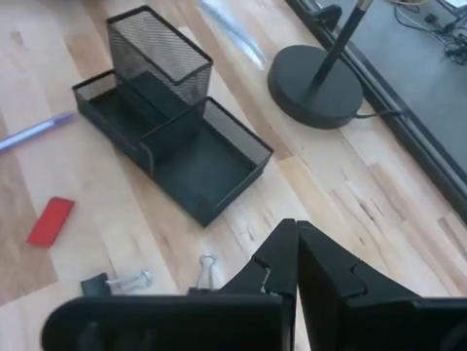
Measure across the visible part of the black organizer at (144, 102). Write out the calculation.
Real size ~ 21.1 cm
Edges: (111, 52), (248, 185)
Size in pixels = sqrt((248 - 111)**2 + (185 - 52)**2) = 191 px
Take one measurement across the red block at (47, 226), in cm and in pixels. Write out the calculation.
Real size ~ 4.7 cm
Edges: (37, 245), (63, 199)
Size in pixels = sqrt((63 - 37)**2 + (245 - 199)**2) = 53 px
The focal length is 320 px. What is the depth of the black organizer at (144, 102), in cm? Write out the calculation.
Distance from the camera = focal length * real size / size in pixels = 320 * 21.1 / 191 = 35.4 cm
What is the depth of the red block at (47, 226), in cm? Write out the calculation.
Distance from the camera = focal length * real size / size in pixels = 320 * 4.7 / 53 = 28.4 cm
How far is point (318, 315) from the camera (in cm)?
7.6
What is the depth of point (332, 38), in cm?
56.8
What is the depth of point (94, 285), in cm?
27.1
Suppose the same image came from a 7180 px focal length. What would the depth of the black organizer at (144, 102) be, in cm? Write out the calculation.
Distance from the camera = focal length * real size / size in pixels = 7180 * 21.1 / 191 = 793.2 cm
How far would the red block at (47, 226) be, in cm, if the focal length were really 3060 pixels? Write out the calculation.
Distance from the camera = focal length * real size / size in pixels = 3060 * 4.7 / 53 = 271.4 cm
